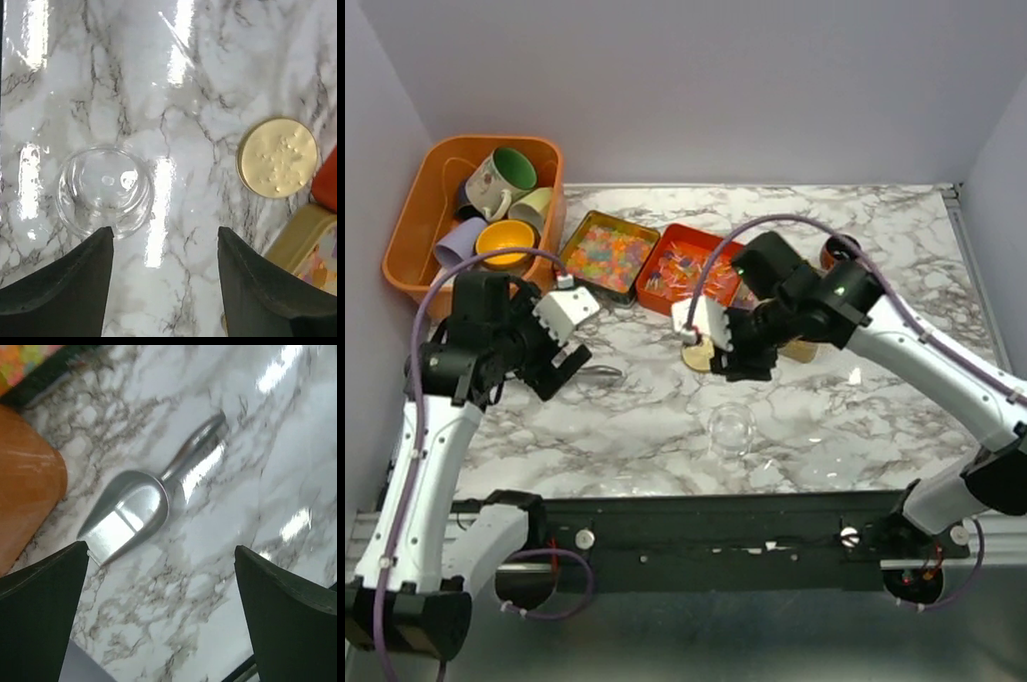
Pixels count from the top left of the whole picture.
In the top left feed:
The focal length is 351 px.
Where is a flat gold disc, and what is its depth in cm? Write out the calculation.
Position in the image: (276, 158)
Edge pixels: (258, 195), (295, 121)
Apparent span = √((295 − 258)² + (195 − 121)²) = 83 px
Real span ≈ 8.2 cm
Distance from the camera = focal length × real span / apparent span = 351 × 8.2 / 83 = 34.7 cm
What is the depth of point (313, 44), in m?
0.342
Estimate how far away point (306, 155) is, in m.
0.358
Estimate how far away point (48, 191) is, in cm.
33.8
